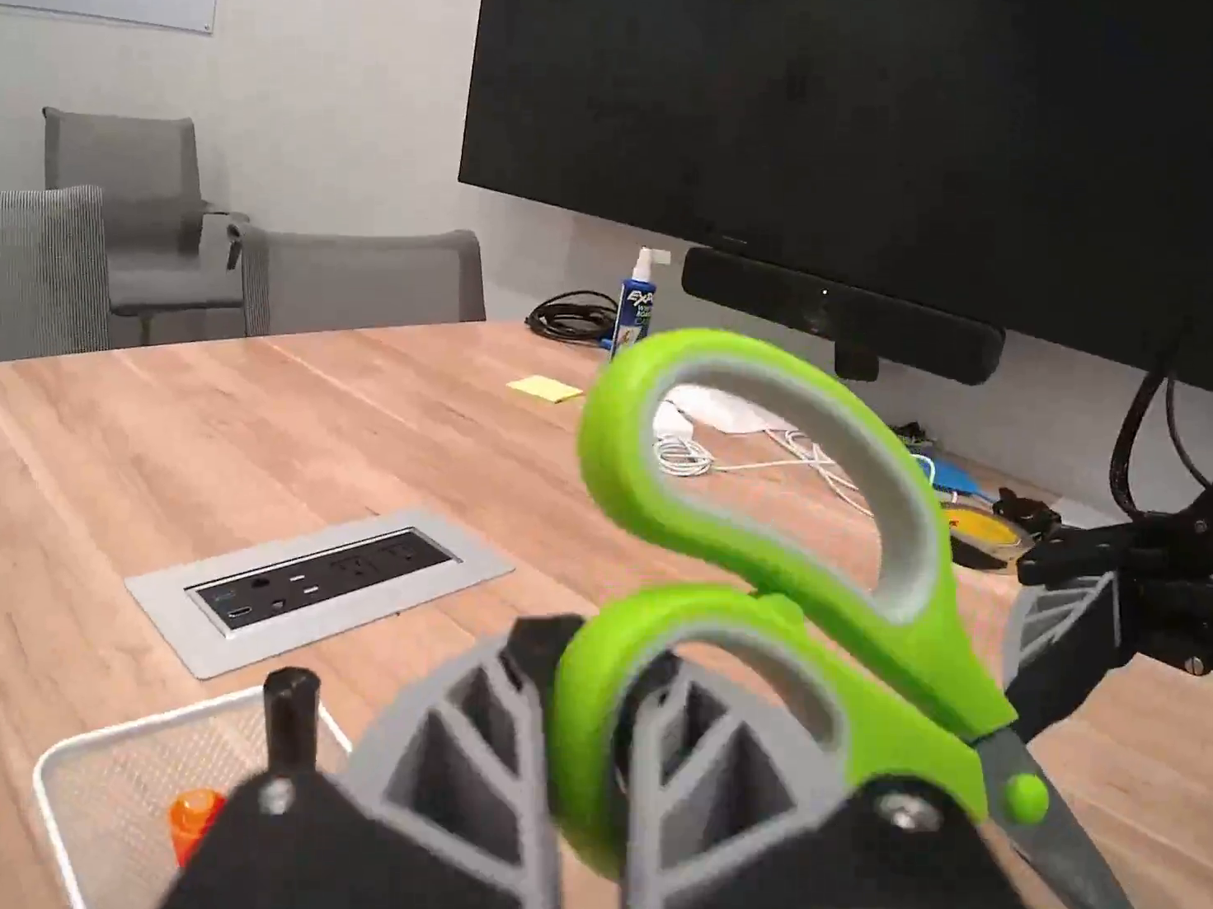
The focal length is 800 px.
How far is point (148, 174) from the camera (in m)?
2.249
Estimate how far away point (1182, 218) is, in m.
0.800
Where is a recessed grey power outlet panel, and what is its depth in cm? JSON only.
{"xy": [321, 582], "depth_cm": 54.4}
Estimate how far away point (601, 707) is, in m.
0.095
